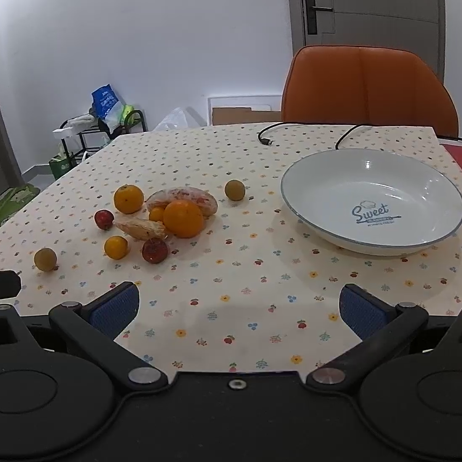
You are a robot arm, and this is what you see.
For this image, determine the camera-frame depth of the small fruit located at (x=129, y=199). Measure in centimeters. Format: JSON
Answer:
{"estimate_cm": 37.9}
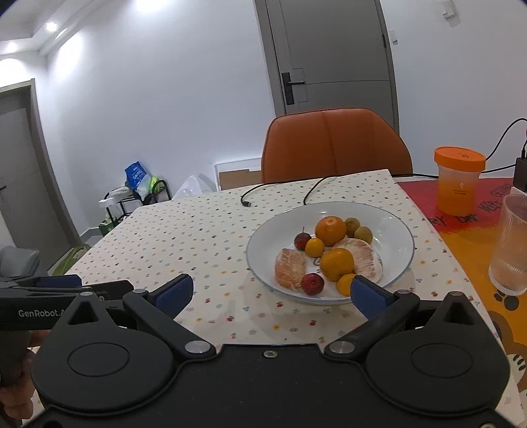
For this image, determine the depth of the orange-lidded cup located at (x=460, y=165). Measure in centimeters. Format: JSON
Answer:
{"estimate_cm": 30.2}
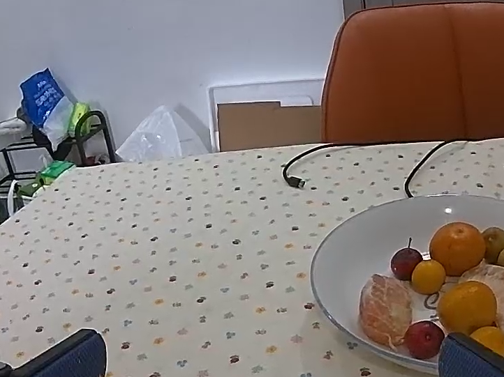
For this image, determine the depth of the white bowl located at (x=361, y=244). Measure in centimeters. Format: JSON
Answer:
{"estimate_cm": 41.0}
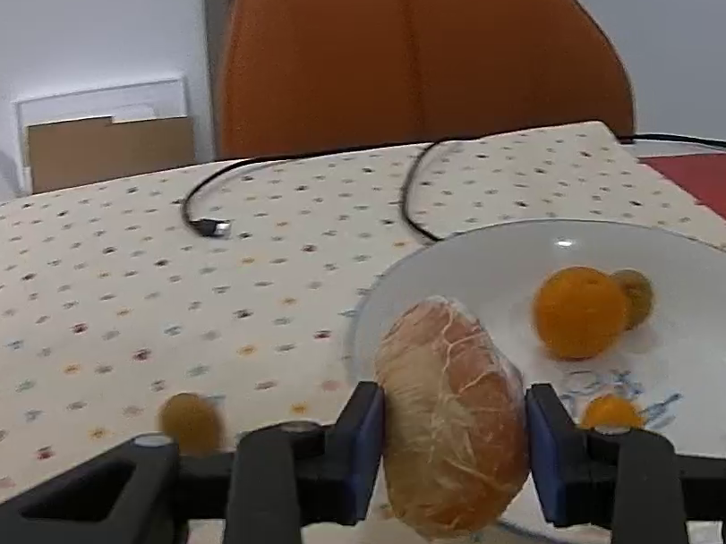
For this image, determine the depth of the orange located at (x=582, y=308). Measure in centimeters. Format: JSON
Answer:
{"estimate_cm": 28.0}
